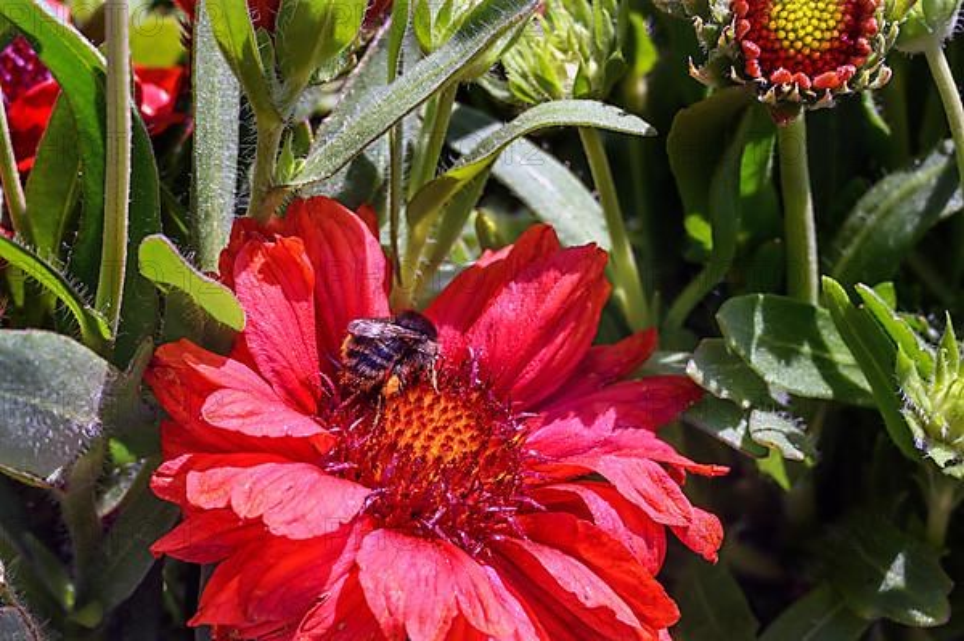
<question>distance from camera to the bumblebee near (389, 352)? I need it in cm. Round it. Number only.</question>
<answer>29</answer>
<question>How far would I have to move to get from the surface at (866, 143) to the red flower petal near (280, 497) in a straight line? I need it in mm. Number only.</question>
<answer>139</answer>
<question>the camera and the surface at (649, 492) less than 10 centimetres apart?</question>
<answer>No</answer>
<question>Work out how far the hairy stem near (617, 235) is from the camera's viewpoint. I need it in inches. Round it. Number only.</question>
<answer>13</answer>
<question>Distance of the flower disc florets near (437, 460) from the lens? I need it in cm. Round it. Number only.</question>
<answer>30</answer>
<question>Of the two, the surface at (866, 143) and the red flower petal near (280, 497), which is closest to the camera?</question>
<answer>red flower petal near (280, 497)</answer>
